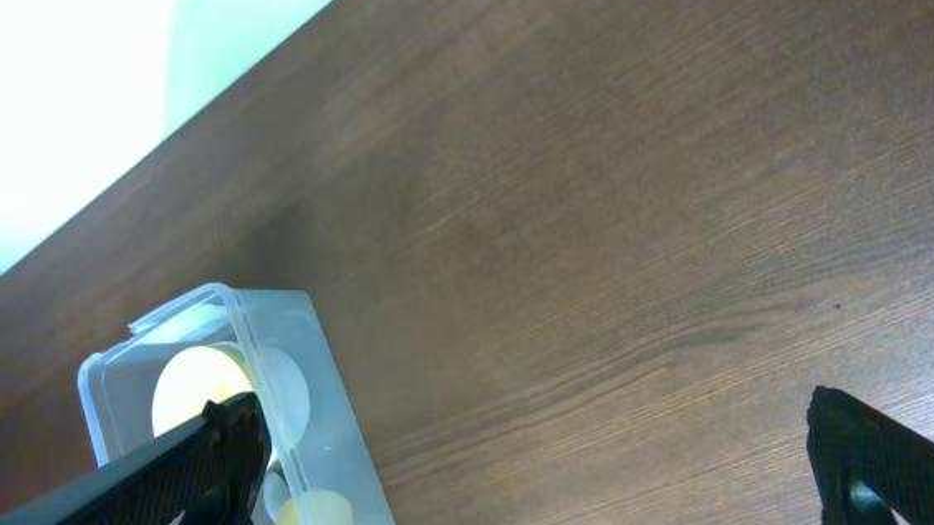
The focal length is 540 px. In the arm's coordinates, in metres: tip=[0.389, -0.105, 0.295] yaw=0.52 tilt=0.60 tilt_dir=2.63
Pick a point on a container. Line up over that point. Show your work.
Container: at (262, 323)
Spot straight below the gripper: (671, 306)
Offset right in the picture: about -0.309 m
Offset up in the picture: about -0.018 m
Picture right, in the arm's axes = (cos(yaw), sin(yaw)) = (cos(0.52), sin(0.52)) = (0.868, 0.497)
Picture up, in the arm's axes = (-sin(yaw), cos(yaw)) = (-0.497, 0.868)
Move = offset right * picture right + offset up * picture up = -0.309 * (0.868, 0.497) + (-0.018) * (-0.497, 0.868) = (-0.259, -0.169) m
Goal = tip + move = (0.389, -0.105) + (-0.259, -0.169) = (0.130, -0.274) m
Distance to move = sqrt((-0.259)^2 + (-0.169)^2) = 0.309 m
Lined up before moving (within 0.02 m)? 0.309 >= 0.02, so no
